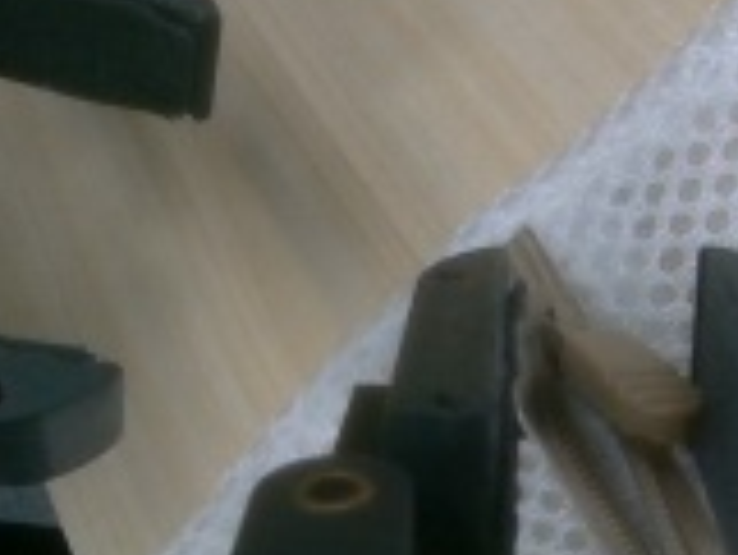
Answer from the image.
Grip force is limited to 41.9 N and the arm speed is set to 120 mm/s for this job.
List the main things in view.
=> Dark gripper parts, white mesh fabric, beige zipper, wood-grain surface
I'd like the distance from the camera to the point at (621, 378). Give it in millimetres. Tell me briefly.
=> Estimated at 91 mm.
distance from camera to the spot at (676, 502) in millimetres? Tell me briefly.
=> I'd estimate 90 mm.
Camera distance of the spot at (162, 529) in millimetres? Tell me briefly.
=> Estimated at 160 mm.
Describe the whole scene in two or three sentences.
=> Dark gripper parts reach in from the left, bottom and right edges over a light wood-grain surface. On the right, white mesh fabric with small round holes lies across the surface, and a beige zipper with its pull sits between two dark gripper fingers.
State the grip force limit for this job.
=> The grip force limit is 41.9 N.
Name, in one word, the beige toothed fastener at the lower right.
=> Zipper
